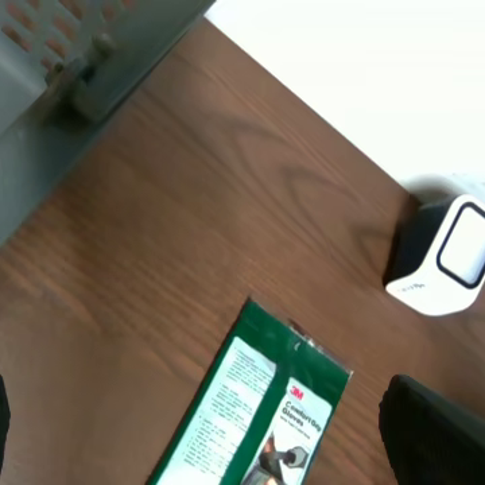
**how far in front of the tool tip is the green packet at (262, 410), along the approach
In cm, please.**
About 22.6cm along the axis.

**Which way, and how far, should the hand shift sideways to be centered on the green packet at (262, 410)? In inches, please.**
Should be 2.4in right.

